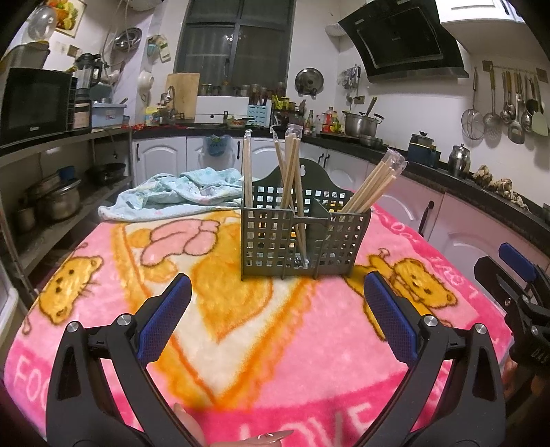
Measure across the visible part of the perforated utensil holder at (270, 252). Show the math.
Real size ≈ 17.5 cm
Edges: (305, 159), (305, 275)
Size in pixels = 275 − 159 = 116 px
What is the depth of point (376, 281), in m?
0.096
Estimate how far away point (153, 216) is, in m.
0.421
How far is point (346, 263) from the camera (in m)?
0.309
